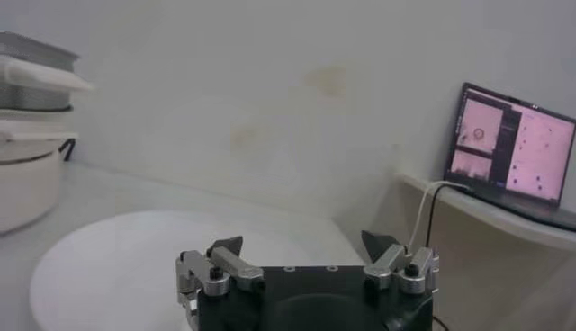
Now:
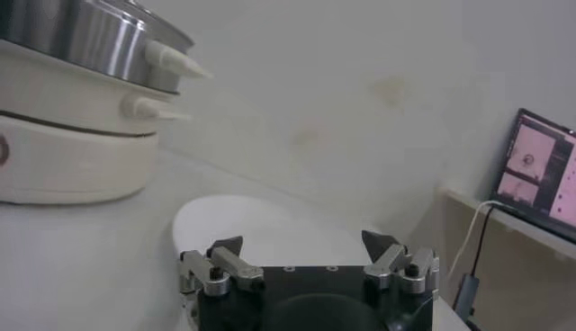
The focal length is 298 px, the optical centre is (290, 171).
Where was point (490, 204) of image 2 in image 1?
[439, 184]
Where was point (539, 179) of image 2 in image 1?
[491, 152]
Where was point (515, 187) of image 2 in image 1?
[468, 163]
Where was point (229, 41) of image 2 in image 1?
[150, 48]
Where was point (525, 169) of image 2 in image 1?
[476, 144]
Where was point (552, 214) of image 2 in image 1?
[508, 186]
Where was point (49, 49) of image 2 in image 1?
out of view
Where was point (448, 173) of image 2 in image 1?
[400, 157]
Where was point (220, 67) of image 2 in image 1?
[145, 77]
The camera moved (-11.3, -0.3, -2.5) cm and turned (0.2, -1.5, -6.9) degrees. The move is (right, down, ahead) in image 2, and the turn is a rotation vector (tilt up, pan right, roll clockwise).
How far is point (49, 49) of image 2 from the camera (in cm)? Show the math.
In image 1: out of view, so can't triangulate
Estimated depth: about 25.4 cm
